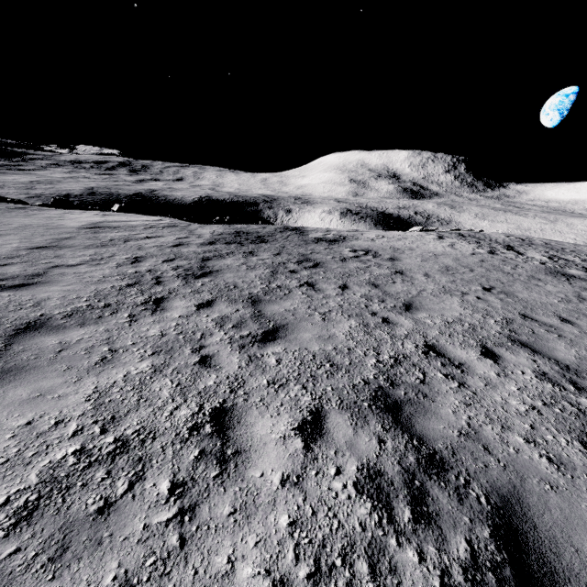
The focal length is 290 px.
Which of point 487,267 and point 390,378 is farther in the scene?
point 487,267

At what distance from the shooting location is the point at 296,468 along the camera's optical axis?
2.78m

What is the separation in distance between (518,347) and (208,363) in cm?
598

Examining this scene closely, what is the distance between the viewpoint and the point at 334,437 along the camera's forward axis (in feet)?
10.4

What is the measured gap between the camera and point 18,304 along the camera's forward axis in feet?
18.5

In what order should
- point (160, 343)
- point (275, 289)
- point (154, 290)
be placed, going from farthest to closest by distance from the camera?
1. point (275, 289)
2. point (154, 290)
3. point (160, 343)

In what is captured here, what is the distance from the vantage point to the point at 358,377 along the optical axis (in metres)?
4.41

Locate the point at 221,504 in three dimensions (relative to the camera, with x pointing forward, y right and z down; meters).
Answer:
(2.40, -0.59, 1.73)

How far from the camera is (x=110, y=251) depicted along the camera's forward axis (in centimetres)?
1023

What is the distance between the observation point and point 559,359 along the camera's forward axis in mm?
5527

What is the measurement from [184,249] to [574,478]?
11.6 metres

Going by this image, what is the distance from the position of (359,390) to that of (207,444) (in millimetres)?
2127

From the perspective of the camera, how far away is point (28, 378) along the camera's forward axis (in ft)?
12.2

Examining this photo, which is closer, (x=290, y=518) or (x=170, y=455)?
(x=290, y=518)

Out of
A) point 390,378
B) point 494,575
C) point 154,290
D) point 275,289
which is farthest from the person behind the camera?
point 275,289

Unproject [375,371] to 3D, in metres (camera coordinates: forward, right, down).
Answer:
(4.64, 1.30, 1.24)

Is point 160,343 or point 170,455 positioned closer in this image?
point 170,455

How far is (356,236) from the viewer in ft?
61.4

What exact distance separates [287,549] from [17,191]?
4333 inches

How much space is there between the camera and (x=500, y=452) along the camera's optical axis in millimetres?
3305

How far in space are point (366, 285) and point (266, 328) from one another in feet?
14.5

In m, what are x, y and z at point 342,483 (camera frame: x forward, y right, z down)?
(2.66, 0.44, 1.72)

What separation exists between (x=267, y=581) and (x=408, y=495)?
1393 mm
